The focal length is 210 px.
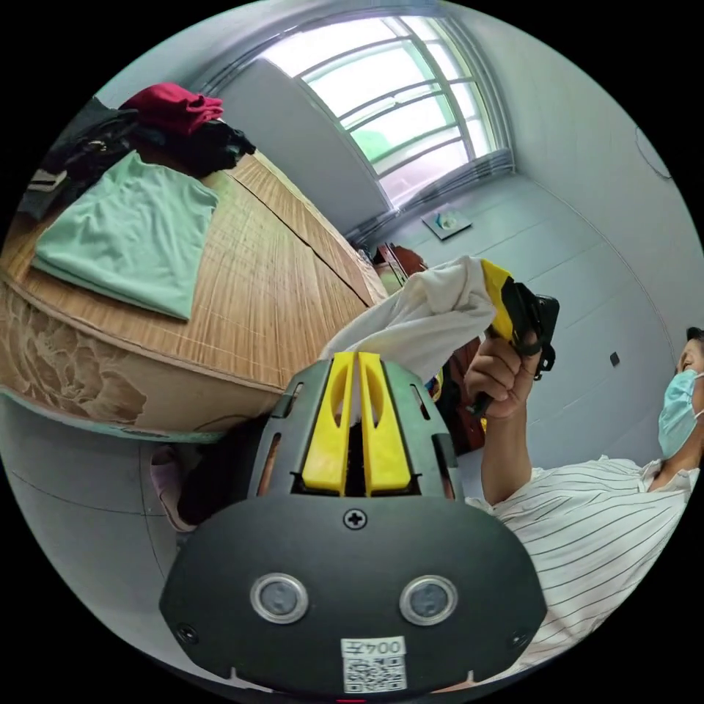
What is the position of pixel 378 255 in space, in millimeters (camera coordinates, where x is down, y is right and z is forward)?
(-1435, 310, 2684)

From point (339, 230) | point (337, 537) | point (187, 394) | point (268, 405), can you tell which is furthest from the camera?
point (339, 230)

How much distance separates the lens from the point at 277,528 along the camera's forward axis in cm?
4.3

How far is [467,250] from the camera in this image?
220.8cm

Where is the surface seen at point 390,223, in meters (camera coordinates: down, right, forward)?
(-2.094, 0.538, 2.796)

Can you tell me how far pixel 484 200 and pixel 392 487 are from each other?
370.6cm

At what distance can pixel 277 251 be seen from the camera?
700 millimetres

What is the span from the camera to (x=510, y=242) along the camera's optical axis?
1.889 meters

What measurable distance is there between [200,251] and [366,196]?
2.904 metres

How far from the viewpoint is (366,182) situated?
7.207ft

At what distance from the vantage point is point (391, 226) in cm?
285.9

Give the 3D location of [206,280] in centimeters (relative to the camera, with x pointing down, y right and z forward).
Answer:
(-16.6, -32.1, 35.7)

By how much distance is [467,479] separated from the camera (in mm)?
1616

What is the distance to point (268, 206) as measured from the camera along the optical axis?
2.575ft

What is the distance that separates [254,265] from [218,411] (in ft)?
1.409

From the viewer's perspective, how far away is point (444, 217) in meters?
2.479

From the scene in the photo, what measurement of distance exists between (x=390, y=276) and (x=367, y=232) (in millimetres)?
1028

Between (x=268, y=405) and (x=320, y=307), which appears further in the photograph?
(x=320, y=307)

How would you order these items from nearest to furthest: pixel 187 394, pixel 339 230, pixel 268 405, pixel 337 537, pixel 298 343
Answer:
pixel 337 537 → pixel 187 394 → pixel 268 405 → pixel 298 343 → pixel 339 230

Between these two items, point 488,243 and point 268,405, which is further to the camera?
point 488,243

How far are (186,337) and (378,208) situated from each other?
3234mm

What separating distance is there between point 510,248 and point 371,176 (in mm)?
2016
